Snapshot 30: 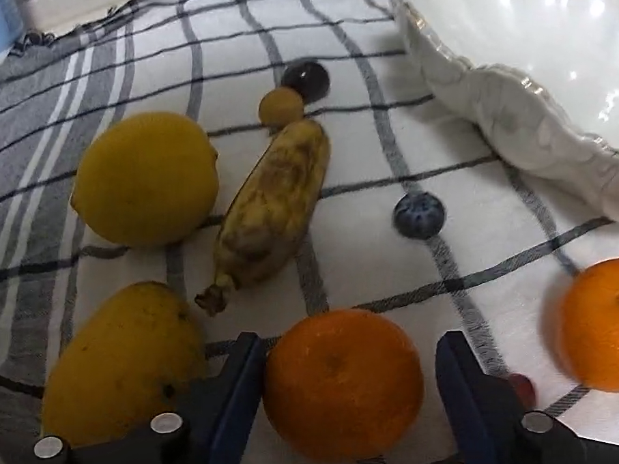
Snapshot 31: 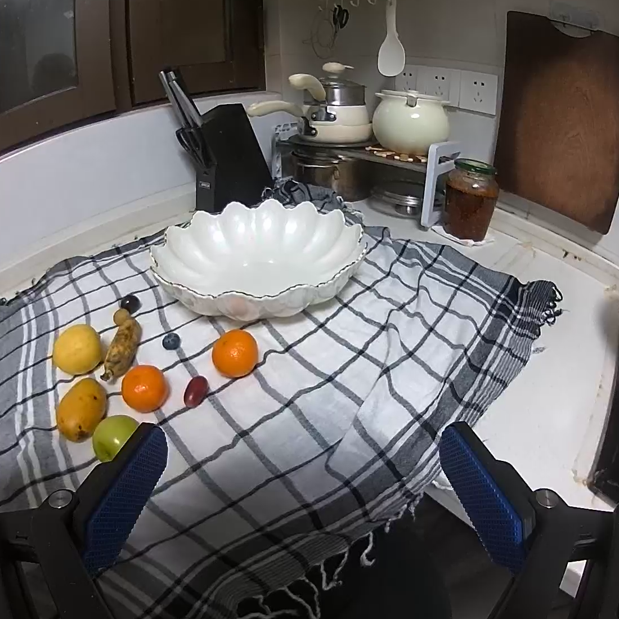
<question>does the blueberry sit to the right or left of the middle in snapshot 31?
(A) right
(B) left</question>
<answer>B</answer>
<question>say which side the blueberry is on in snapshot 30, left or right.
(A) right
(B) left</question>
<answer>A</answer>
